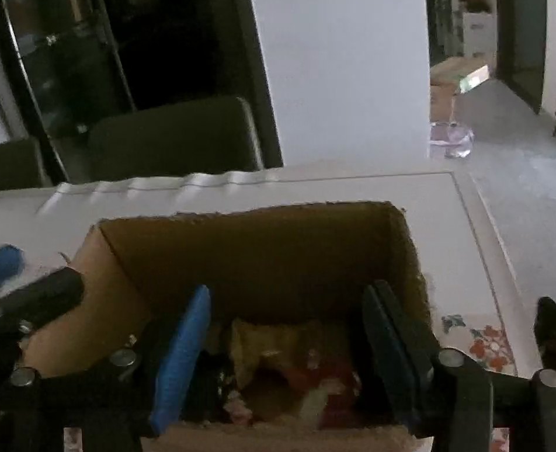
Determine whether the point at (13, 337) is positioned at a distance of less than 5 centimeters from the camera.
No.
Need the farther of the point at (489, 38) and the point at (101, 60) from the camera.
point at (489, 38)
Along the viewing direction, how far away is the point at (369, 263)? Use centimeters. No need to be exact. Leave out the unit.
26
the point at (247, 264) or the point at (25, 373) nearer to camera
point at (25, 373)
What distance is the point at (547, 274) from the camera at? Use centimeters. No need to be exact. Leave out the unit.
112
